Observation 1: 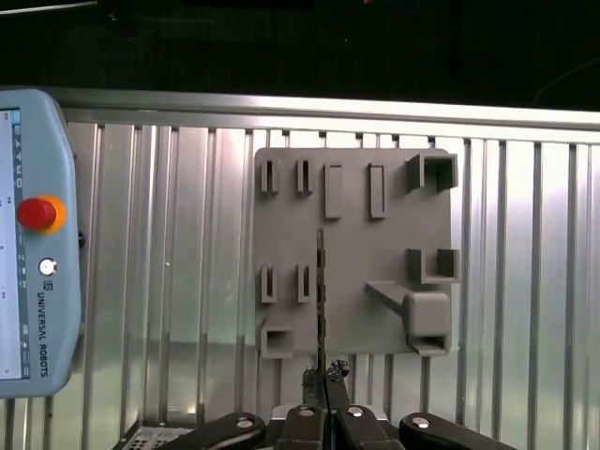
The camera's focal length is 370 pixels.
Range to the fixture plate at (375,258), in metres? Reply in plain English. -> The fixture plate at (375,258) is at a depth of 0.392 meters.
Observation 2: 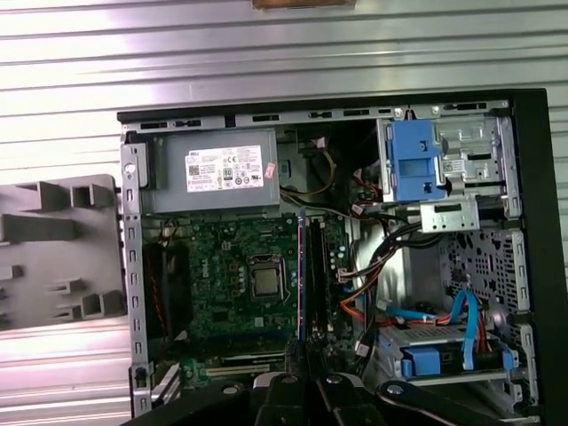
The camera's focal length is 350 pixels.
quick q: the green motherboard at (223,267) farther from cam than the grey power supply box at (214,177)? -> yes
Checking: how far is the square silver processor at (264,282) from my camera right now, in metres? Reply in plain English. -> The square silver processor at (264,282) has a depth from the camera of 0.491 meters.
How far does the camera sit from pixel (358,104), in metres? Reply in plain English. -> Measured from the camera, pixel (358,104) is 0.354 meters away.
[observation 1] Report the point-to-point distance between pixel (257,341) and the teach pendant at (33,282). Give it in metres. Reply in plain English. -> The distance from pixel (257,341) to the teach pendant at (33,282) is 0.222 meters.
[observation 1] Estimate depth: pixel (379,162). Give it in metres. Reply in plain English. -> Measured from the camera, pixel (379,162) is 0.383 meters away.
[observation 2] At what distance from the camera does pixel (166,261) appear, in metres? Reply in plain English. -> Pixel (166,261) appears at a camera distance of 0.356 meters.
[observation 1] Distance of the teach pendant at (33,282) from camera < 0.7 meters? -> yes
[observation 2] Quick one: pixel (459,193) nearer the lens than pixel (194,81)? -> yes
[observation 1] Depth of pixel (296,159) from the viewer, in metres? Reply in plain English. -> The depth of pixel (296,159) is 0.391 meters.
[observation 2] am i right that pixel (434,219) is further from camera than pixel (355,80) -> no
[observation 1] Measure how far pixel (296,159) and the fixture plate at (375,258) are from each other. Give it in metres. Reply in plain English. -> The distance from pixel (296,159) to the fixture plate at (375,258) is 0.133 meters.
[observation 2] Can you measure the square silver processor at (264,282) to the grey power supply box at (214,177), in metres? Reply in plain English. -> The direct distance between the square silver processor at (264,282) and the grey power supply box at (214,177) works out to 0.192 meters.
